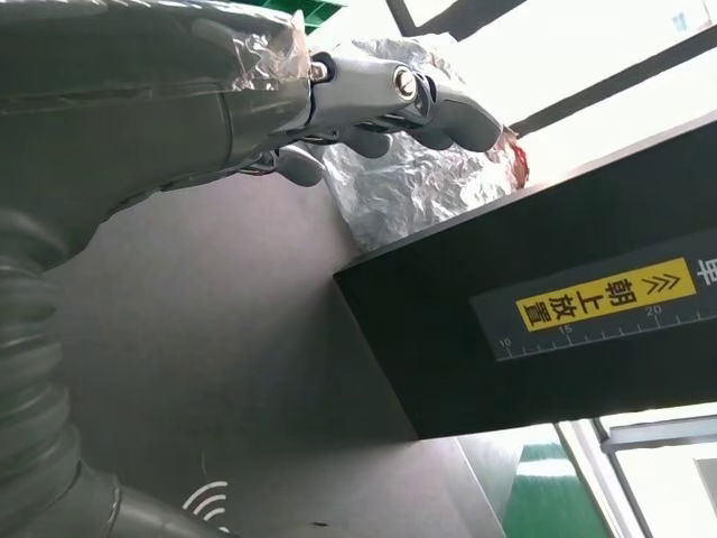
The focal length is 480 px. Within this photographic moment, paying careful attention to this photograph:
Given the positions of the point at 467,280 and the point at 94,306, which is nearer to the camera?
the point at 94,306

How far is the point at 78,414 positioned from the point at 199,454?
58mm

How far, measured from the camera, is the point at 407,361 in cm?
34.5

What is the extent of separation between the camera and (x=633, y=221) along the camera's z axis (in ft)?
0.787

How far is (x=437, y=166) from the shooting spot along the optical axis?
42.8 centimetres

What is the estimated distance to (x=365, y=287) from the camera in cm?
34.1

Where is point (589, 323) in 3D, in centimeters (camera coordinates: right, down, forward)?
(13.2, 3.1, 26.8)

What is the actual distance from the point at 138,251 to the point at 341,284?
0.149 m

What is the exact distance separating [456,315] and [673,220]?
13.4 centimetres

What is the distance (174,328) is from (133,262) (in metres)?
0.037

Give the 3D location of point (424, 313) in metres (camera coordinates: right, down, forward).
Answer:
(0.044, 0.030, 0.323)

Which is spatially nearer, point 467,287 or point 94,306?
point 94,306

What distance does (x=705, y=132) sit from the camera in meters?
0.212

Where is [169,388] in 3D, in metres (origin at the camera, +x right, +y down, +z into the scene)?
(-0.088, 0.056, 0.229)

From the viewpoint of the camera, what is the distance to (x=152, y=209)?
0.252 m

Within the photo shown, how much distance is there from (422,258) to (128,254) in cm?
17.0

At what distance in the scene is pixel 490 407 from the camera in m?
0.322

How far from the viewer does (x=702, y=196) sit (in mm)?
221

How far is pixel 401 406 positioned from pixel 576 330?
148 millimetres

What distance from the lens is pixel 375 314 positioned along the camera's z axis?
345mm
